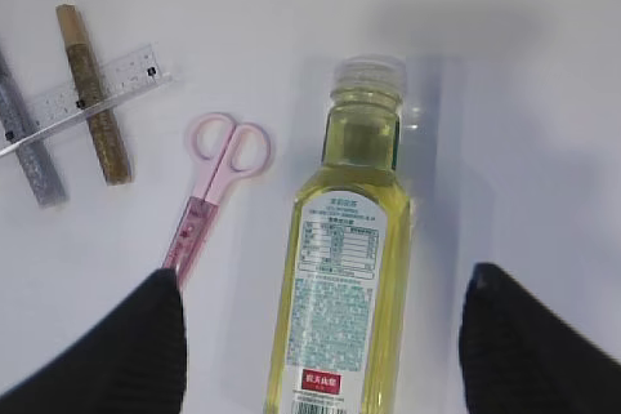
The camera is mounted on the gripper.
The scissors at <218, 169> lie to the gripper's left.
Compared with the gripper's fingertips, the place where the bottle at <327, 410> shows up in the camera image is lower.
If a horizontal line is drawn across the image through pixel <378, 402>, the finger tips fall above it.
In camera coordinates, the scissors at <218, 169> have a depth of 0.384 m.
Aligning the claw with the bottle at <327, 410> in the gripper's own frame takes 0.005 m to the right and 0.154 m down.
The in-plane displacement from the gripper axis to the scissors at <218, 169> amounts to 0.058 m to the left and 0.096 m down.
